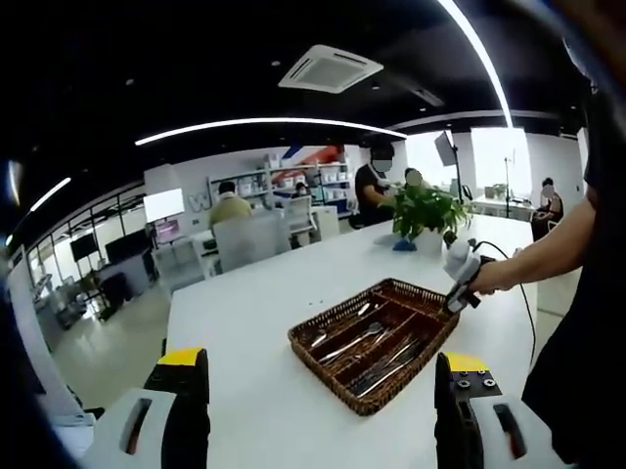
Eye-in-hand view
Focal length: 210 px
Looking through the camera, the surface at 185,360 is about 8 centimeters away.
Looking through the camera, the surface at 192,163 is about 363 centimeters away.
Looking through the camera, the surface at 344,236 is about 134 centimeters away.
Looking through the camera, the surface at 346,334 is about 43 centimeters away.
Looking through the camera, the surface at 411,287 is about 54 centimeters away.
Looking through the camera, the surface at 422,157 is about 463 centimeters away.
